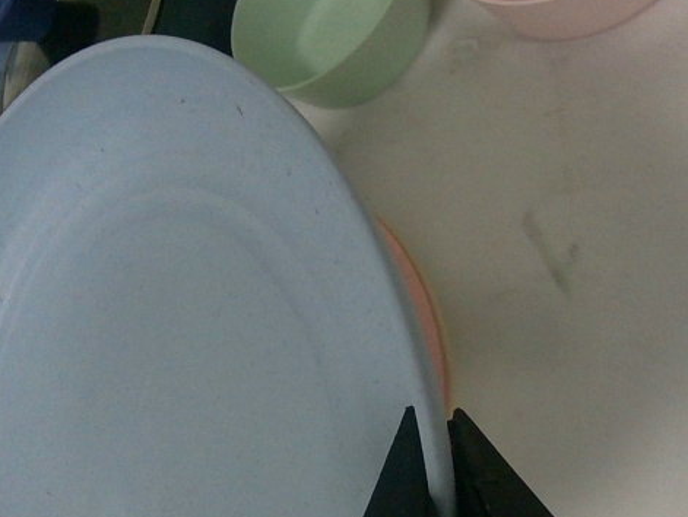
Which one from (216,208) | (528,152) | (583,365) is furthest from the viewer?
(528,152)

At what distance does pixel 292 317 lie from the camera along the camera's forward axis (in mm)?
127

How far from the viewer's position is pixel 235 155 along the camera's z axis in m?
0.137

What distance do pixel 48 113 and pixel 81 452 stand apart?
9.8 cm

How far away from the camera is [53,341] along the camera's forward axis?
18.2 centimetres

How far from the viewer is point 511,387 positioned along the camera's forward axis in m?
0.235

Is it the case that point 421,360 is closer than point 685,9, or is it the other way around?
point 421,360

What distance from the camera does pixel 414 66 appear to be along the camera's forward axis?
312 mm

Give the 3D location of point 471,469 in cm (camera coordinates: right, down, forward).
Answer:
(1.8, 2.9, 7.9)

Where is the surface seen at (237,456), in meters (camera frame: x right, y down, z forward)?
(-0.024, 0.045, 0.130)

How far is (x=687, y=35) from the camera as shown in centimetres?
23.2

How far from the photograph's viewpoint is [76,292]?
178 mm

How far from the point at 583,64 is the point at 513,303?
4.33 inches

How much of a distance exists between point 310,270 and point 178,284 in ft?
0.151

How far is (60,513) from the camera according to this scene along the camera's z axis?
0.166 m

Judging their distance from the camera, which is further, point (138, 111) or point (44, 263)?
point (44, 263)

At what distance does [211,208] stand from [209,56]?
36 millimetres

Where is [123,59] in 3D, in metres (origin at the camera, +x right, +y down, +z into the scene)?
(-0.056, -0.050, 0.151)

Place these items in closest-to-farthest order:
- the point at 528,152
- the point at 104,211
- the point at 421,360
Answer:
the point at 421,360
the point at 104,211
the point at 528,152

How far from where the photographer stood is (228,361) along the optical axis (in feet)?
0.446

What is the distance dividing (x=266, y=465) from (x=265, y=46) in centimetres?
27.3

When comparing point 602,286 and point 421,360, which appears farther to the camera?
point 602,286

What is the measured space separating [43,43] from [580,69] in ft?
0.967
